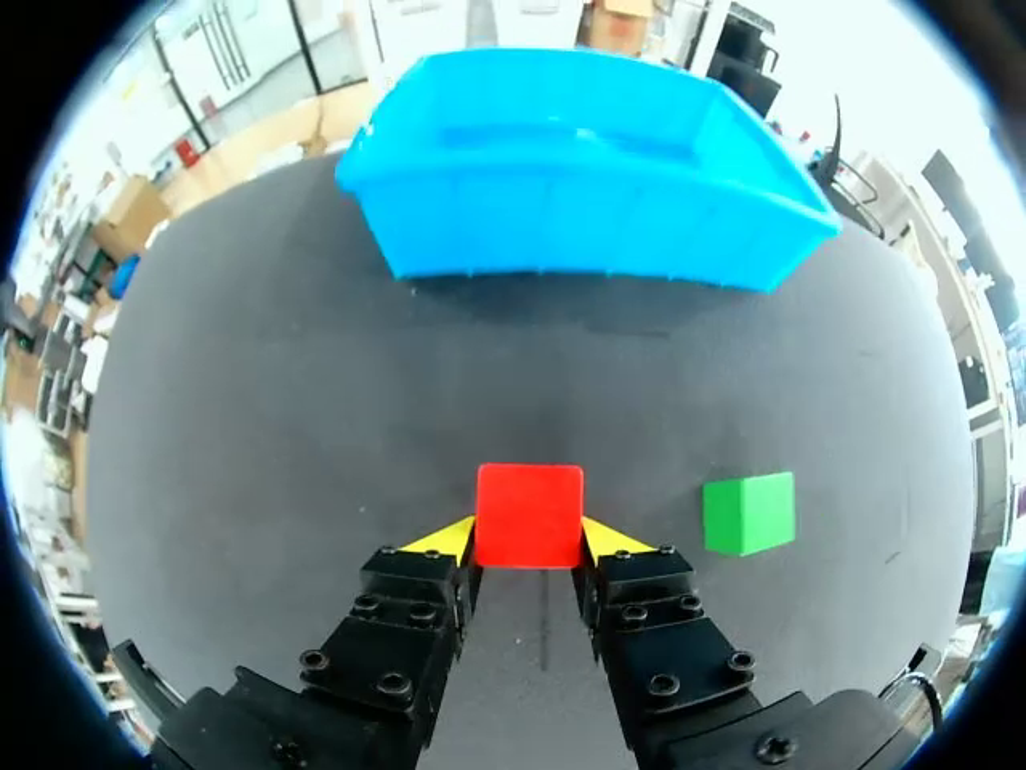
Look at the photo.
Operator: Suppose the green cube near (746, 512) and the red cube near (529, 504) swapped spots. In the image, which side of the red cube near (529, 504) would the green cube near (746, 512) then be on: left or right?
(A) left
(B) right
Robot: (A) left
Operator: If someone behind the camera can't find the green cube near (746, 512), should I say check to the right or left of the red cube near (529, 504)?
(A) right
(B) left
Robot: (A) right
